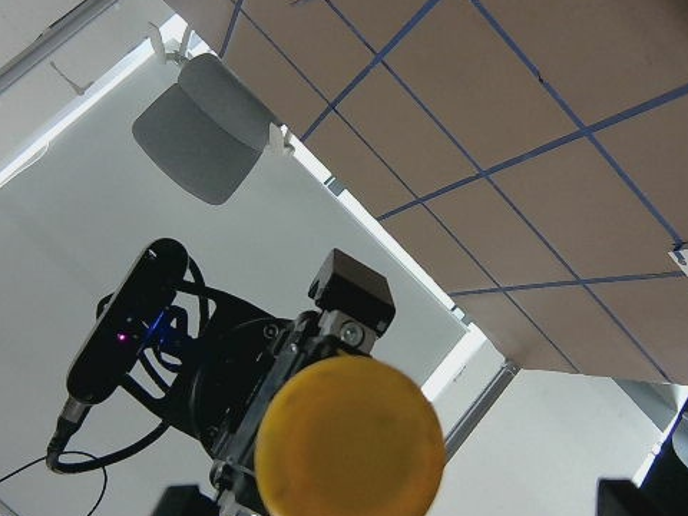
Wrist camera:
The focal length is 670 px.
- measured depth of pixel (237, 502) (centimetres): 29.2
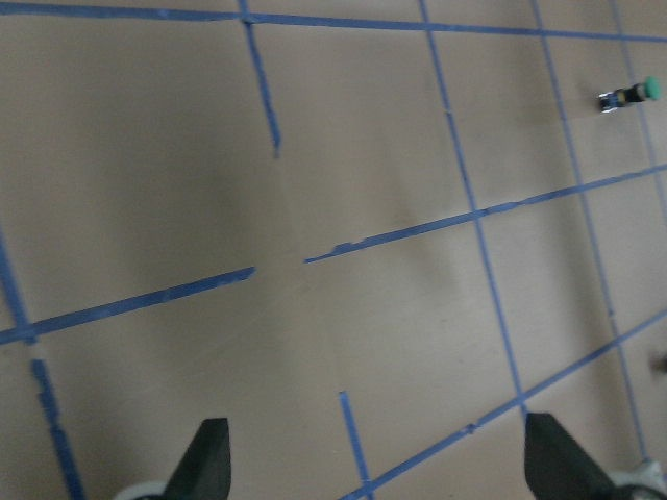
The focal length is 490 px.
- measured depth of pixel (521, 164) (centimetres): 66.0
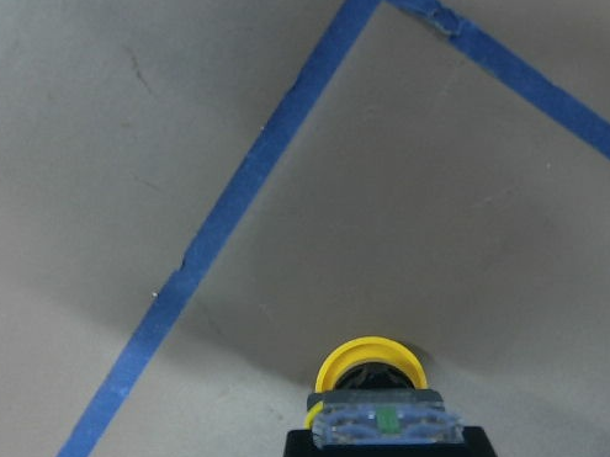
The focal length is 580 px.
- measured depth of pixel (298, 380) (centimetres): 21.4
